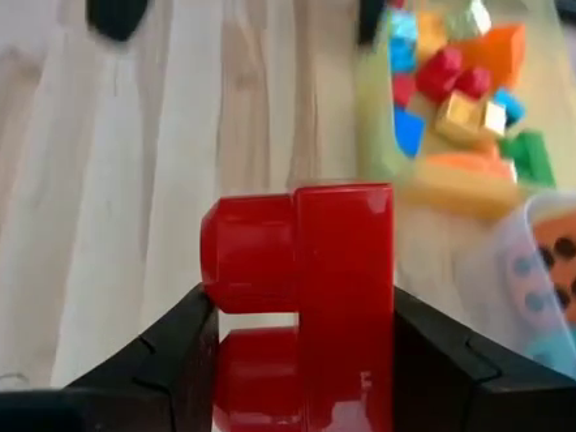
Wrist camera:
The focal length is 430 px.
Which has the larger depth value, the red two-stud block at (437,76) or the red plastic block at (295,248)? Answer in a sentence. -> That would be the red two-stud block.
What width must the gripper clear to close on the red two-stud block at (437,76)? Tell me briefly. -> About 3.1 cm across.
How much is the distance from the red two-stud block at (437,76) to the red plastic block at (295,248)? Tell me briefly. -> Just about 37.1 cm.
